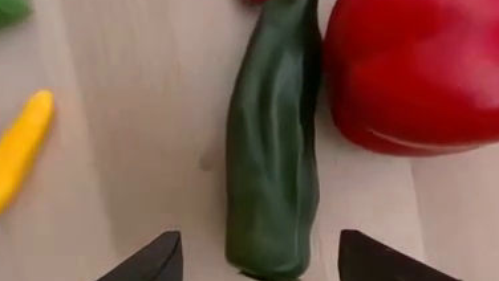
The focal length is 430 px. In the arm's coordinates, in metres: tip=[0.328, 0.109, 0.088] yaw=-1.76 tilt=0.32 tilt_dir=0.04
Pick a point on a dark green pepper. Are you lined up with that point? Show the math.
Dark green pepper: pixel (271, 155)
Spot straight below the gripper: (262, 217)
Offset right in the image ≈ 0.003 m
Offset up in the image ≈ 0.024 m
Image right, in the arm's axes = (cos(yaw), sin(yaw)) = (cos(-1.76), sin(-1.76)) = (-0.188, -0.982)
Image up, in the arm's axes = (-sin(yaw), cos(yaw)) = (0.982, -0.188)
Move = offset right * image right + offset up * image up = 0.003 * (-0.188, -0.982) + 0.024 * (0.982, -0.188) = (0.023, -0.007) m
Target = tip + move = (0.328, 0.109) + (0.023, -0.007) = (0.351, 0.102) m
Distance to move = sqrt(0.023^2 + (-0.007)^2) = 0.024 m
Lined up (within 0.02 m)? 0.024 >= 0.02, so no
